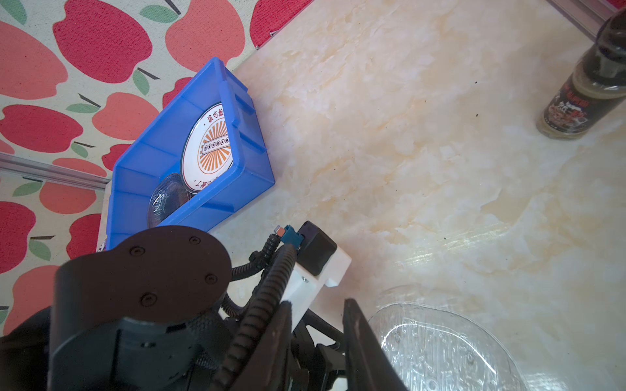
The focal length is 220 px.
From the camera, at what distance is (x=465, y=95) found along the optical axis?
26.7 cm

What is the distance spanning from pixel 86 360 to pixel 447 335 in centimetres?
27.1

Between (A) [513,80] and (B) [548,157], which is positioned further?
(A) [513,80]

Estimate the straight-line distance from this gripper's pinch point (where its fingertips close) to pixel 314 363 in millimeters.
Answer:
101

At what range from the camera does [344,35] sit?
387 millimetres

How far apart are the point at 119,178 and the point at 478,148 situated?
677 millimetres

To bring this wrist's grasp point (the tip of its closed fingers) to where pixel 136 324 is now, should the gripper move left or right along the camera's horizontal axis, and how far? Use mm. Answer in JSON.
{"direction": "left", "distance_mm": 72}

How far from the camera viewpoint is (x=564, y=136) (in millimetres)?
209

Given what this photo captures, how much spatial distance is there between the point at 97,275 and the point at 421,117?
1.061ft

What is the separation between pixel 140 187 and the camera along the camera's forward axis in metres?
0.521

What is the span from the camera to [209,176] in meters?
0.419

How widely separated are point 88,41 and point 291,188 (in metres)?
0.531

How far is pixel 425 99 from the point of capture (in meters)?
0.289

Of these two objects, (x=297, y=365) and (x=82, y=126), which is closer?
(x=297, y=365)

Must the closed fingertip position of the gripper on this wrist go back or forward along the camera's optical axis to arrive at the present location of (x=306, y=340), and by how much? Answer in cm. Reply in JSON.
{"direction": "forward", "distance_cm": 7.8}

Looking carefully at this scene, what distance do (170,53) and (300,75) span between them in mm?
342

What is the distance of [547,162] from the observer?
8.49 inches

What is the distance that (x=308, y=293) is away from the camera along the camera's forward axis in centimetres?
17.6

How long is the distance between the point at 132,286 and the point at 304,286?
0.112 meters

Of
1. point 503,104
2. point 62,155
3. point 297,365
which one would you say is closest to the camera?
point 297,365

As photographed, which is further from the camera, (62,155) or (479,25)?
(62,155)

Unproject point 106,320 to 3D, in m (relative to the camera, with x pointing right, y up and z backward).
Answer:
(-0.081, -0.048, -0.084)

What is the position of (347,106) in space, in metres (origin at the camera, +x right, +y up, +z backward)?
(0.049, 0.119, -0.347)

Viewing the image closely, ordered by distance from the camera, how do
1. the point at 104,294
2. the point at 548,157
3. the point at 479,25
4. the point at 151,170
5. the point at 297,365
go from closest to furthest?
the point at 104,294 → the point at 297,365 → the point at 548,157 → the point at 479,25 → the point at 151,170

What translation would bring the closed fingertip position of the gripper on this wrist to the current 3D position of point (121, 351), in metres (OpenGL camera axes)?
(-0.085, -0.018, -0.002)

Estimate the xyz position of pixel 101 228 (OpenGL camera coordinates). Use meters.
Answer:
(-0.682, -0.125, -0.693)

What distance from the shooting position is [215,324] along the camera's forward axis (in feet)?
0.360
